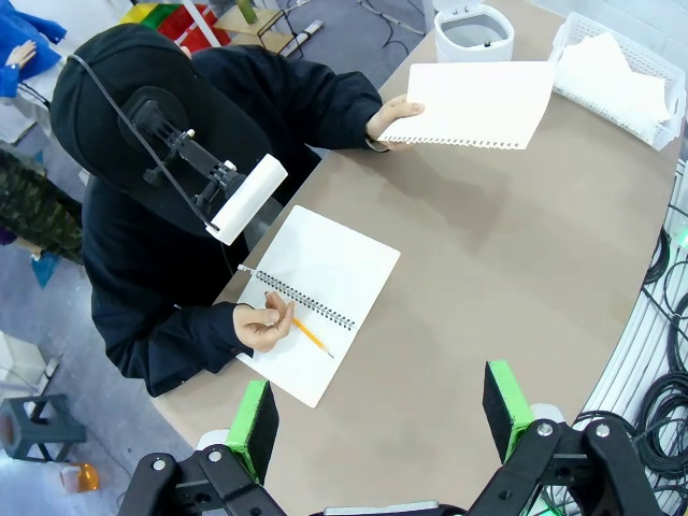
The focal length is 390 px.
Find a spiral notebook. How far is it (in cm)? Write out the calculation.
Pixel: (324, 266)
Opposite edges: (241, 266), (357, 331)
Size in the image = sqrt((357 - 241)**2 + (331 - 266)**2) = 133 px
True size ~ 22.0 cm
Depth = focal length * true size / size in the image = 390 * 22.0 / 133 = 64.5 cm
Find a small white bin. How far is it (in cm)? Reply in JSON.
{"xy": [23, 362], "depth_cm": 145.5}
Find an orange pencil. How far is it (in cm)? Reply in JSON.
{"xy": [297, 323], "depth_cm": 60.0}
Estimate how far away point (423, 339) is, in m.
0.578
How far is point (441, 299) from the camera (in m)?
0.599
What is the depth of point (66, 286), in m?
1.735
